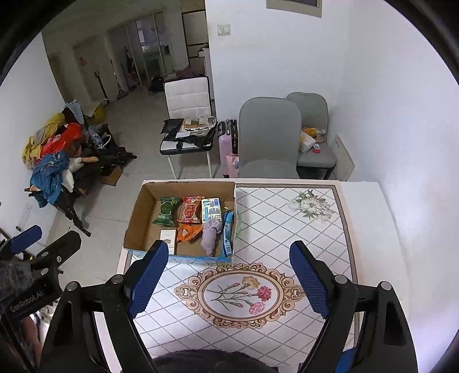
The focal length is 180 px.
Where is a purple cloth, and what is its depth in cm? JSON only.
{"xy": [212, 227], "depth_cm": 52.6}
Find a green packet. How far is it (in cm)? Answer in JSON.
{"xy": [169, 203], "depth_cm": 61.3}
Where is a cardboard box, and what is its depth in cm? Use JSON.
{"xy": [110, 179], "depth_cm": 167.1}
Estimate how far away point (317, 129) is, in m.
1.282
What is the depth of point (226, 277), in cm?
50.7
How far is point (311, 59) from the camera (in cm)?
90.6
